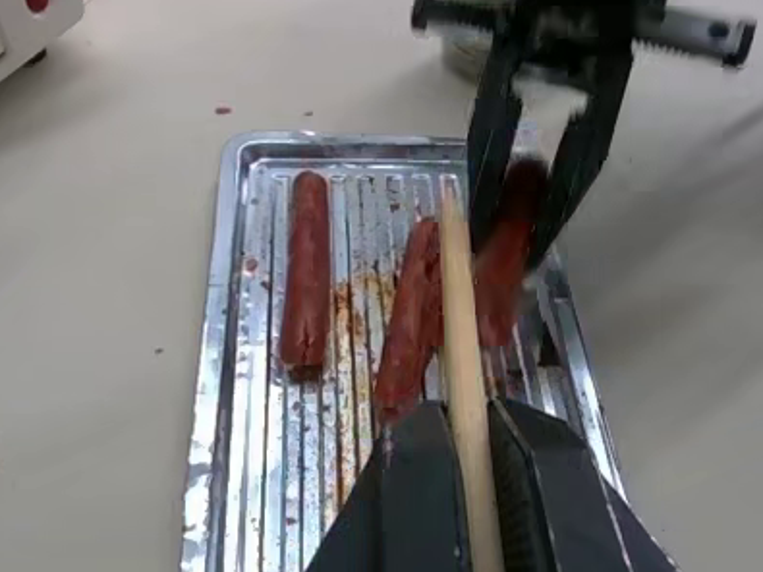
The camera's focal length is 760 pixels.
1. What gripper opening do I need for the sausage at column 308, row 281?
1.8 cm.
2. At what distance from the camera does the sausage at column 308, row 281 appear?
28.9 cm.
